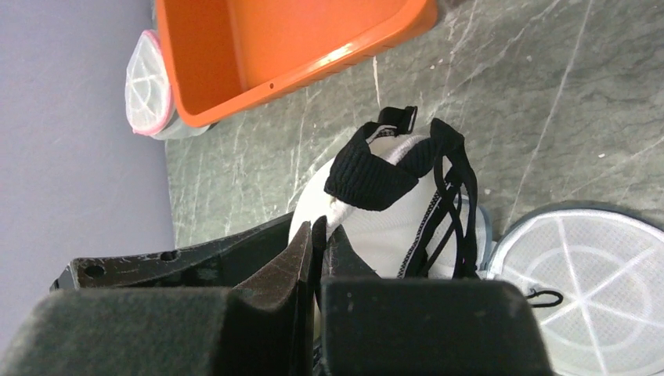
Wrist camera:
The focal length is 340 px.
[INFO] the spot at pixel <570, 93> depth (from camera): 299 mm.
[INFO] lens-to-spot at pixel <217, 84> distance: 505 mm.
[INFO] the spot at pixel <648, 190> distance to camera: 274 mm.
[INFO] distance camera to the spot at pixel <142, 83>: 518 mm.
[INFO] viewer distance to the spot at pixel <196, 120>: 446 mm.
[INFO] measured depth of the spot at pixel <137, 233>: 669 mm.
